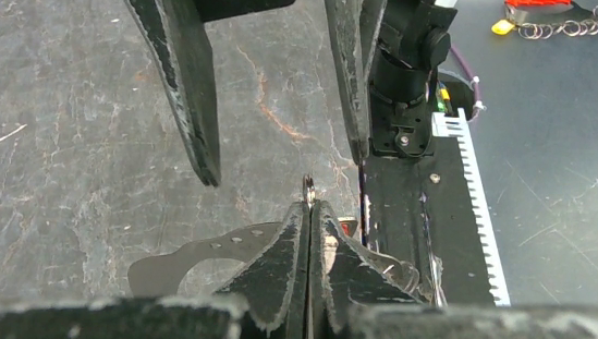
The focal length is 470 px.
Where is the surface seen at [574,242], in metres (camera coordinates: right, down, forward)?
(0.274, 0.073, 0.459)

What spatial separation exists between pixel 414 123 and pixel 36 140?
1.352 feet

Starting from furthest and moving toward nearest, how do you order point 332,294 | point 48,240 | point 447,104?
point 447,104
point 48,240
point 332,294

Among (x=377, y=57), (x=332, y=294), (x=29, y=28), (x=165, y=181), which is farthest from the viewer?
(x=29, y=28)

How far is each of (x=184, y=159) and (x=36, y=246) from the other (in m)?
0.157

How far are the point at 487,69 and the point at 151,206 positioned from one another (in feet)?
1.485

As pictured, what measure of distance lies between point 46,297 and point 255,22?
0.426 metres

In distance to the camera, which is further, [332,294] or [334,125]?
[334,125]

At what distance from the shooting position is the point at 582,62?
24.86 inches

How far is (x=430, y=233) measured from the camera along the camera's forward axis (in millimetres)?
458

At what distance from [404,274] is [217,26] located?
41.7 cm

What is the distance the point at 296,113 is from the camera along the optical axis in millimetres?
551

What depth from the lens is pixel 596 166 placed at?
0.519 m

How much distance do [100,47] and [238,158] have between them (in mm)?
260

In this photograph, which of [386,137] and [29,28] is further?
[29,28]

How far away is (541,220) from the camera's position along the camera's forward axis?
0.474 meters

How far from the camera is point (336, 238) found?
0.368 feet

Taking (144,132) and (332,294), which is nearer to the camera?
(332,294)

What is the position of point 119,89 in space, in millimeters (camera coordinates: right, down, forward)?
(-213, -95, 562)

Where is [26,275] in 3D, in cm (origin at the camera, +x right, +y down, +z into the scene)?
(-23.8, 9.2, 42.2)

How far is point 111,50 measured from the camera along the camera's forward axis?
606 millimetres

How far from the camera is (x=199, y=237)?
450 millimetres

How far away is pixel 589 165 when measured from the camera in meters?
0.520
